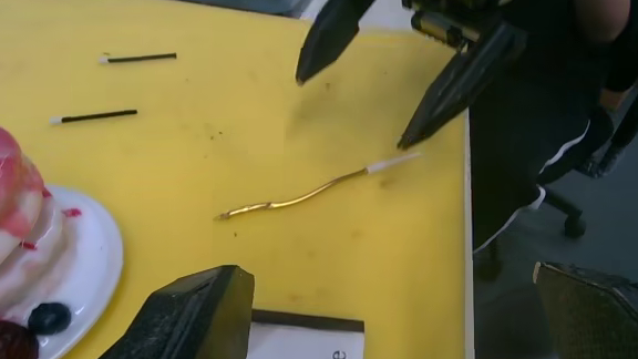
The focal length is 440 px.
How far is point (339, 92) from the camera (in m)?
0.33
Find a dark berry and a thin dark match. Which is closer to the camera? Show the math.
Dark berry: pixel (50, 319), depth: about 17.2 cm
Thin dark match: pixel (124, 112), depth: about 28.9 cm
Depths: 17.2 < 28.9
Closer: dark berry
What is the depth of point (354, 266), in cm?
22.5
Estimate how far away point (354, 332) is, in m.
0.20
